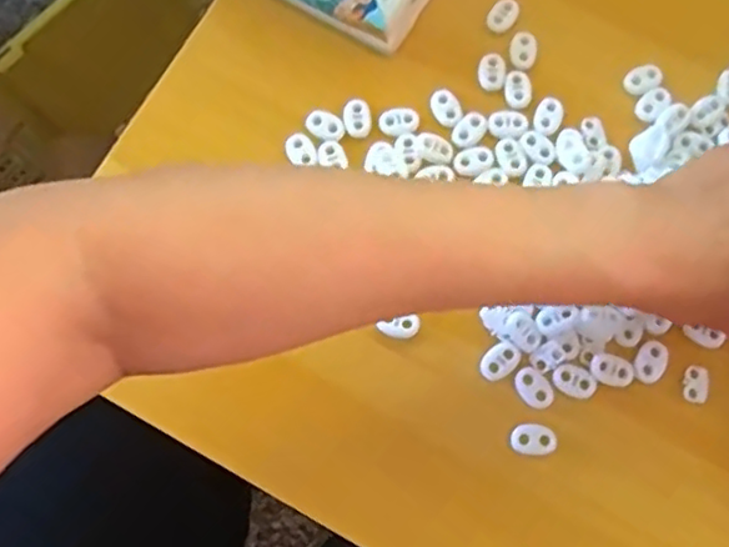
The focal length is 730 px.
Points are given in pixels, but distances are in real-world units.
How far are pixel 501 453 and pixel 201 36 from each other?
29.2cm

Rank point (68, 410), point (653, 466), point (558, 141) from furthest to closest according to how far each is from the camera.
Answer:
point (558, 141)
point (653, 466)
point (68, 410)

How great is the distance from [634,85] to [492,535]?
25.7 cm

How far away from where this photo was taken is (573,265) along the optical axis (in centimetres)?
29.4

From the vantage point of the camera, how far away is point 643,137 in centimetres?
38.4

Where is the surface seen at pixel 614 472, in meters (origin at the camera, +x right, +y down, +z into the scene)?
(0.124, 0.099, 0.357)

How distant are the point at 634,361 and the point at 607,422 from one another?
0.035 metres

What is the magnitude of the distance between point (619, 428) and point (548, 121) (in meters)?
0.171

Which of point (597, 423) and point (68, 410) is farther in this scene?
point (597, 423)

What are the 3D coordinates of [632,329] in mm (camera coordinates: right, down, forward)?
(139, 29, 372)

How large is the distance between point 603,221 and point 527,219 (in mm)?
34

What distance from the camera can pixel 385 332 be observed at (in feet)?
1.260

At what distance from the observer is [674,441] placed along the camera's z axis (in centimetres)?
35.9

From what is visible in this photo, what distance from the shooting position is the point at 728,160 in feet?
1.081

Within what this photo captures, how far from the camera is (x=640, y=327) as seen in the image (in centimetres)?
37.2

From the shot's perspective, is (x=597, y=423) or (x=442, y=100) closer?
(x=597, y=423)

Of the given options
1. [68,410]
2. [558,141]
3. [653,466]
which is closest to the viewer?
[68,410]

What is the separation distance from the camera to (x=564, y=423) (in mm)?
366

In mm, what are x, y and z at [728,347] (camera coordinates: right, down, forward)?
(189, 39, 370)

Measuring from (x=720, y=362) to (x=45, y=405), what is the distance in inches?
12.30

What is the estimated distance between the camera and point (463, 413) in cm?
37.3

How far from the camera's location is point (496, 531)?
357 mm

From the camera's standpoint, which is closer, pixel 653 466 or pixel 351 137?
pixel 653 466
